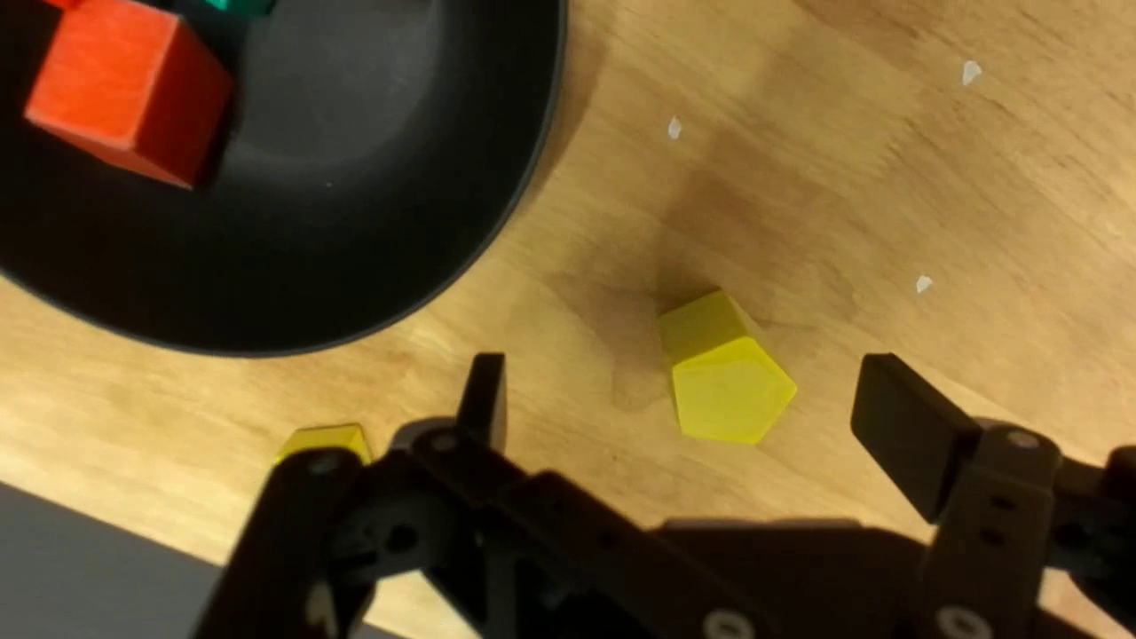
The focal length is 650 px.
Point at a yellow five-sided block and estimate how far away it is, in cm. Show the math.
Location: (732, 391)
Opposite edges: (672, 310), (760, 440)
Size in the image = √((760 - 672)² + (440 - 310)²) = 157 px
Real size ≈ 5.2 cm
Distance = focal length · real size / size in the image = 650 · 5.2 / 157 = 21.5 cm
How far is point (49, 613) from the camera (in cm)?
30.4
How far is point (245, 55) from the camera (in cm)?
20.1
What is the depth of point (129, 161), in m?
0.180
